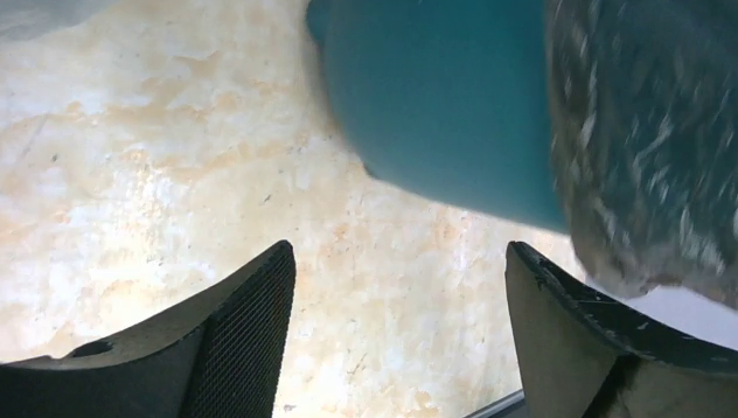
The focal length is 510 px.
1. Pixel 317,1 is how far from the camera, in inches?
12.8 inches
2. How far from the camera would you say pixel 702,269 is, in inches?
6.6 inches
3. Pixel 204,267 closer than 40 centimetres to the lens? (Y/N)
Y
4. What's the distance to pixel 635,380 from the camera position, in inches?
2.6 inches
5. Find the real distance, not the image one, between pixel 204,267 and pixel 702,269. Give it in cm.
25.7 centimetres
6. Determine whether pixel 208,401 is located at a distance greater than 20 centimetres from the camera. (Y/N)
N
